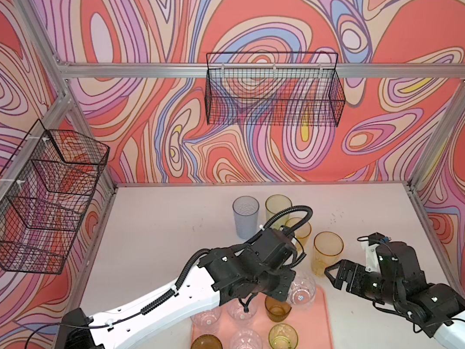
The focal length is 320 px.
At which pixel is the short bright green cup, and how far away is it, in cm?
(283, 339), 85.0 cm
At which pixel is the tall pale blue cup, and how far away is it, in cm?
(245, 208), 104.4 cm
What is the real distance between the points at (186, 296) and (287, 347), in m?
0.479
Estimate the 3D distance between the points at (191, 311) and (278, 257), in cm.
17.3
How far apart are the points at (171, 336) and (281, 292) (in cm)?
40.3
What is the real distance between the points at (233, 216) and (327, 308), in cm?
39.4
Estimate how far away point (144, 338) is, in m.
0.456
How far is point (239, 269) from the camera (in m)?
0.522
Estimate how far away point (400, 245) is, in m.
0.602
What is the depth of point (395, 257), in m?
0.578
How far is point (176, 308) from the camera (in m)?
0.458
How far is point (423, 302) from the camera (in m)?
0.532
